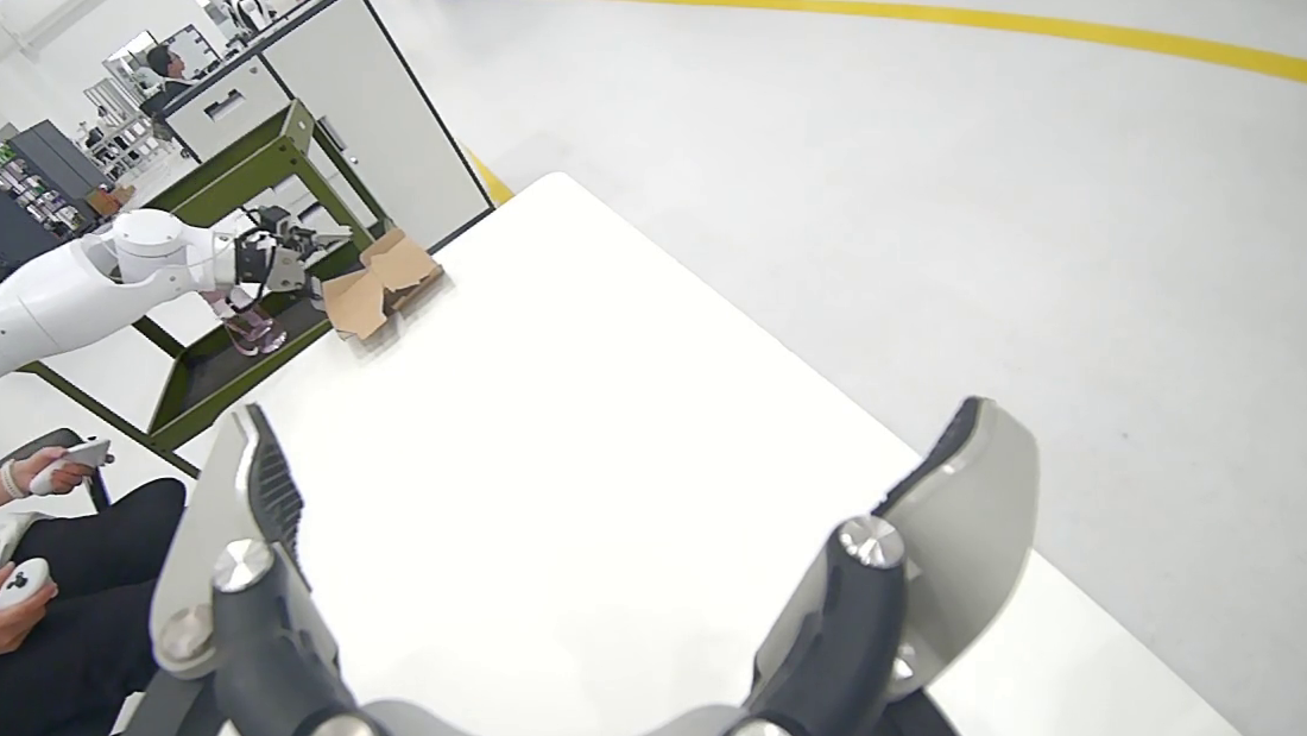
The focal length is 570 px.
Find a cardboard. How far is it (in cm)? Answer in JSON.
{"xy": [397, 270], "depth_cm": 68.7}
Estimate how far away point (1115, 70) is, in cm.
129.8
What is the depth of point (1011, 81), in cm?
142.9
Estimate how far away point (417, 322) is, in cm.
66.4
